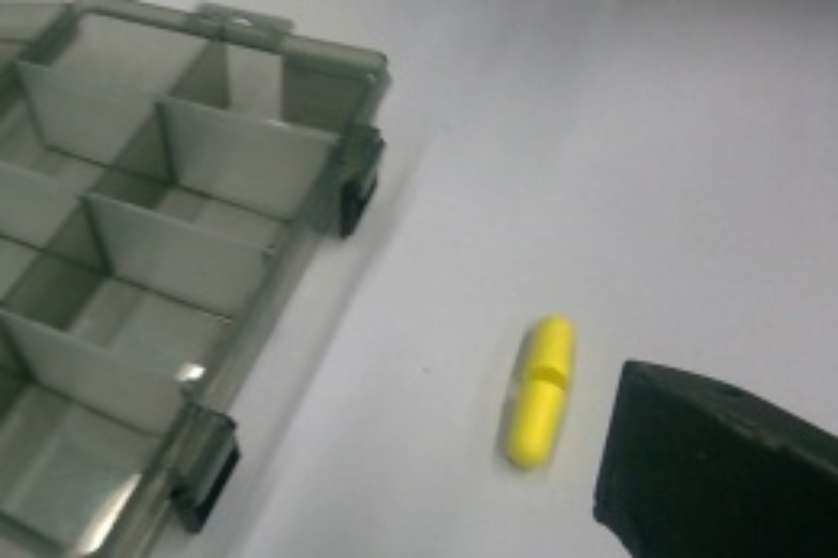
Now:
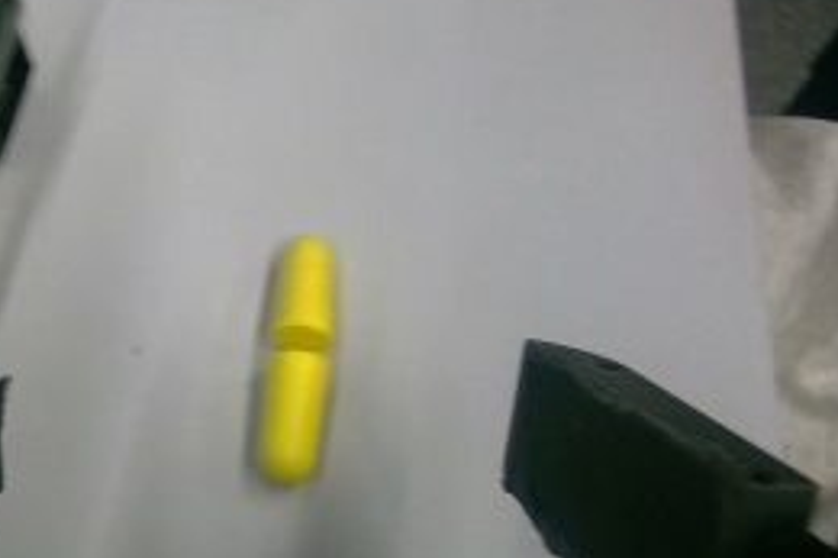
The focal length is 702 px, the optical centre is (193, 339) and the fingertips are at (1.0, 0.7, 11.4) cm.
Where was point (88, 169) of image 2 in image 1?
[404, 255]
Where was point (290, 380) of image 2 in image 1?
[538, 399]
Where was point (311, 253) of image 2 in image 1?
[558, 325]
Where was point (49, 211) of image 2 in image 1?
[375, 276]
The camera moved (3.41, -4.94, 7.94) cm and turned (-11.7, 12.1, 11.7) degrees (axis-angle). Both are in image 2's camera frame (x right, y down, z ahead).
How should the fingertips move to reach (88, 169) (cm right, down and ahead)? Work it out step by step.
Match in image 1: (404, 255)
Lens distortion: small
Without the rotation = (404, 255) rotated by (11.7, -12.1, -11.7) degrees = (221, 83)
Parallax in x = 221 - 88 = 133 px
Pixels from centre = 221 - 193 = 28 px
Depth = (focal length * move right - pixels from centre * move ahead) / parallax = (702 * 3.41 - 28 * 7.94) / 133 = (2393.82 - 222.32) / 133 = 2171.5 / 133 = 16.3 cm
Right of the camera = (x - centre x) * depth / focal length = (88 - 193) * 16.3 / 702 = -2.4 cm
Down from the camera = (y - centre y) * depth / focal length = (169 - 339) * 16.3 / 702 = -3.9 cm
Offset = (right, down, depth) - fingertips = (-2.4, -3.9, 16.3) - (1.0, 0.7, 11.4) = (-3.4, -4.6, 4.9) cm
Between the fingers? no
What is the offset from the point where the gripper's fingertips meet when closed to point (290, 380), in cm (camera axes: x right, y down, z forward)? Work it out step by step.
Match in image 1: (538, 399)
Lens distortion: small
Without the rotation = (538, 399) rotated by (11.7, -12.1, -11.7) degrees = (363, 204)
Parallax in y = 204 - 380 = -176 px
Pixels from centre = 204 - 339 = -135 px
Depth = (focal length * move down - pixels from centre * move ahead) / parallax = (702 * (-4.94) - (-135) * 7.94) / (-176) = (-3467.88 - (-1071.9)) / (-176) = -2395.98 / (-176) = 13.6 cm
Right of the camera = (x - centre x) * depth / focal length = (290 - 193) * 13.6 / 702 = 1.9 cm
Down from the camera = (y - centre y) * depth / focal length = (380 - 339) * 13.6 / 702 = 0.8 cm
Offset = (right, down, depth) - fingertips = (1.9, 0.8, 13.6) - (1.0, 0.7, 11.4) = (0.9, 0.1, 2.2) cm
Between the fingers? no
